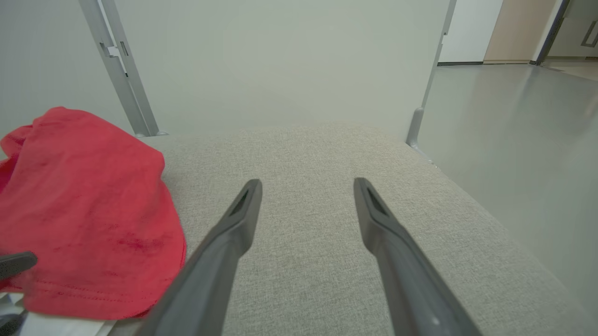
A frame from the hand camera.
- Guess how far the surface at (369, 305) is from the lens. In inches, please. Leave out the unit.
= 7.1
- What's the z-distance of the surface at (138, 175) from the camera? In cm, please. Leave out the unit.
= 22.5
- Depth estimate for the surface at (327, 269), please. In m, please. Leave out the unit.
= 0.202
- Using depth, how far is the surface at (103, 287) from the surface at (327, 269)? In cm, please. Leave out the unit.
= 16.9
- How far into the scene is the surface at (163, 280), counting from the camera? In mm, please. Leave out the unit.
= 182
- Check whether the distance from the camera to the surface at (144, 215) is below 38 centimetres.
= Yes
